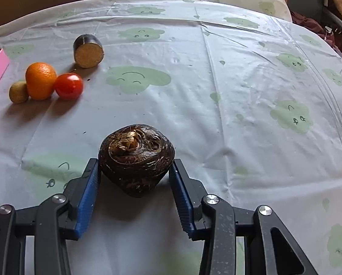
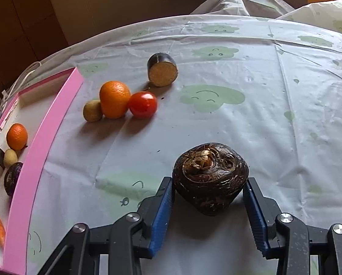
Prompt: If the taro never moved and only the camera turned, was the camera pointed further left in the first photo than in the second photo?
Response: no

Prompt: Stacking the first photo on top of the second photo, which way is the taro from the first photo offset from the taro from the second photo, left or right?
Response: left

